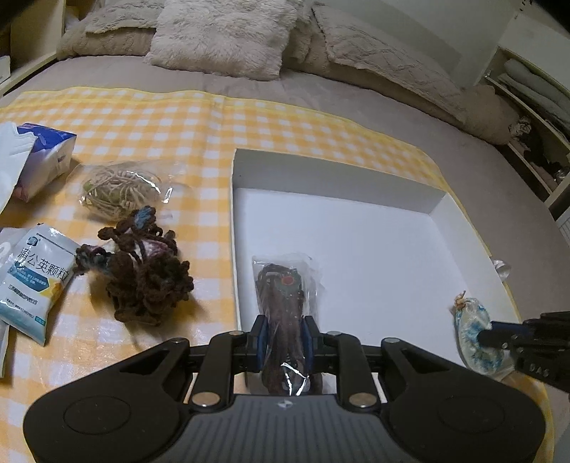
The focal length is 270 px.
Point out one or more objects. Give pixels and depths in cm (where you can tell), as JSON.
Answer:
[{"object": "blue tissue pack", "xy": [46, 157]}, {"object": "white box", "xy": [436, 199], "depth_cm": 34.1}, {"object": "yellow checked cloth", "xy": [171, 118], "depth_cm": 33.0}]

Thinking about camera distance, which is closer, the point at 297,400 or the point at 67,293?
the point at 297,400

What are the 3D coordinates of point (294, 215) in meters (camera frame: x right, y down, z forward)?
(0.011, -0.046, 0.273)

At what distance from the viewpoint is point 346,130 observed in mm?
449

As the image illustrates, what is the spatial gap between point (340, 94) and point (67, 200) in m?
0.675

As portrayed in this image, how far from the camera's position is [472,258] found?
28.9 cm

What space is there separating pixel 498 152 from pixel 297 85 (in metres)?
1.125

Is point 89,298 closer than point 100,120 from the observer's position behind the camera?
Yes

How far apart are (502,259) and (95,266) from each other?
0.589 metres

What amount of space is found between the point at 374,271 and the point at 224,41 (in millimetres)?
575

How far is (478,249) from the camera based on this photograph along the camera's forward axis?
0.922 feet

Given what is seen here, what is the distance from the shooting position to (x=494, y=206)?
20.35 inches

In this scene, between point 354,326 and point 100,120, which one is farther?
point 100,120

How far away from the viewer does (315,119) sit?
43.7 centimetres

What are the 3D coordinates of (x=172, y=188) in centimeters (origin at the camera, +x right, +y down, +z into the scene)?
(-11.7, -7.5, 25.5)

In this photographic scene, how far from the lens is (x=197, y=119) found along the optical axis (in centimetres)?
34.0

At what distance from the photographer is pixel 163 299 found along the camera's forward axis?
152 mm

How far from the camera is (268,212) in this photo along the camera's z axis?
0.872ft
